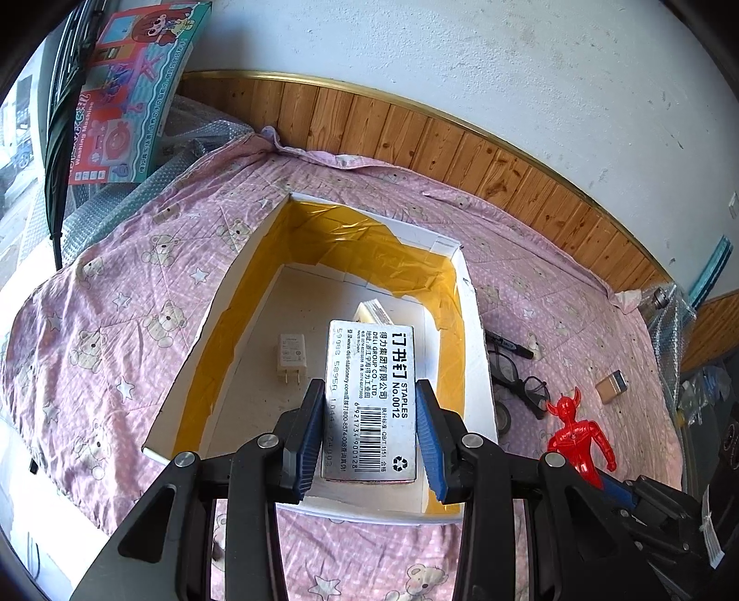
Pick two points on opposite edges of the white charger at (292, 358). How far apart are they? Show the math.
Actual span ≈ 3.0 cm
Edge pixels: (277, 358), (306, 358)
Span in the image = 306 − 277 = 29 px
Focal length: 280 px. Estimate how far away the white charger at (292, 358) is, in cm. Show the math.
Depth = focal length × actual span ÷ span in the image = 280 × 3.0 ÷ 29 = 29.0 cm
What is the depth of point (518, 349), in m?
0.403
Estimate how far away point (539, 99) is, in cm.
42.5
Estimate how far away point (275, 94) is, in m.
0.530
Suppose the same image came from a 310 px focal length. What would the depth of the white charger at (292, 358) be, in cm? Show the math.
Depth = focal length × actual span ÷ span in the image = 310 × 3.0 ÷ 29 = 32.1 cm
